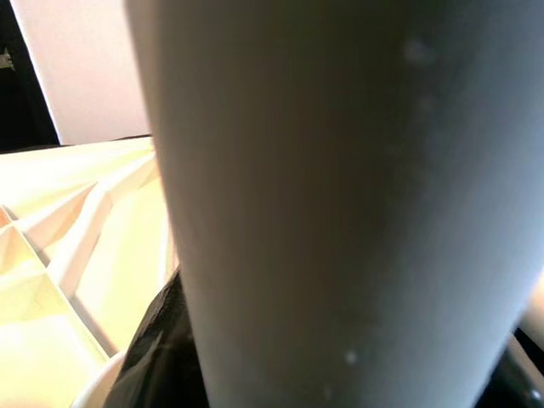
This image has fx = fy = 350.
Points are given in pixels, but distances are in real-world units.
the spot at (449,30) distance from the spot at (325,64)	1.2 cm
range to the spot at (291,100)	3.5 cm
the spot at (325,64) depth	3.4 cm
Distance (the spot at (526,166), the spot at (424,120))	1.6 cm
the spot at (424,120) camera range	3.6 cm
